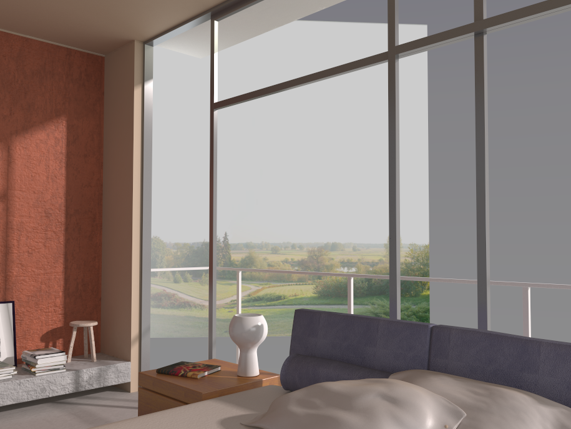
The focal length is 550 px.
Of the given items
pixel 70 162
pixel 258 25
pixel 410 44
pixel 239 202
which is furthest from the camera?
pixel 239 202

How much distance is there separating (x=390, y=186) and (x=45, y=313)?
3.45 metres

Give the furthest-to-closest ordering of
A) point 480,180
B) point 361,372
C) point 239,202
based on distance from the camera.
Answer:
point 239,202, point 480,180, point 361,372

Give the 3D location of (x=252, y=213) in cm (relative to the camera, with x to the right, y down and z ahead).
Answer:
(-132, -2, 2198)

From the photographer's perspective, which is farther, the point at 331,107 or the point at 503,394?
the point at 331,107

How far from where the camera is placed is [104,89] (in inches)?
213

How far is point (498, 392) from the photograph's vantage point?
197 centimetres

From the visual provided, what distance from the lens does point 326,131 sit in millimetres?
22411

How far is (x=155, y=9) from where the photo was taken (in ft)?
14.3

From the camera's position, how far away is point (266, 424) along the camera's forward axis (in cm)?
215

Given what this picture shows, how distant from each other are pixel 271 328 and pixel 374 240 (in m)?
5.44

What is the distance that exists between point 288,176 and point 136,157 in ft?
56.7

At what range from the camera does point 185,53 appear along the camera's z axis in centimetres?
539

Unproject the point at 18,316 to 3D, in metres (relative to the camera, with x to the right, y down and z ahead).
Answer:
(-2.32, 0.89, 4.76)

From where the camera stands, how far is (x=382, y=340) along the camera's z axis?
2.59 m

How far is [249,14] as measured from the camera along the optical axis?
4484mm

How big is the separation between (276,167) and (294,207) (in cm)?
175

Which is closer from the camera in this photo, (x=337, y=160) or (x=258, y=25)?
(x=258, y=25)

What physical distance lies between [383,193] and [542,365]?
20.7 m

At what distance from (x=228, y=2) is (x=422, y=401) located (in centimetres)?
332

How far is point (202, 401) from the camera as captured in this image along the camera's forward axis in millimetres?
2620

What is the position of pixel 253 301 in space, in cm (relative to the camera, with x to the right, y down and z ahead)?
(-128, 343, 2179)

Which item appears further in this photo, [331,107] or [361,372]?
[331,107]
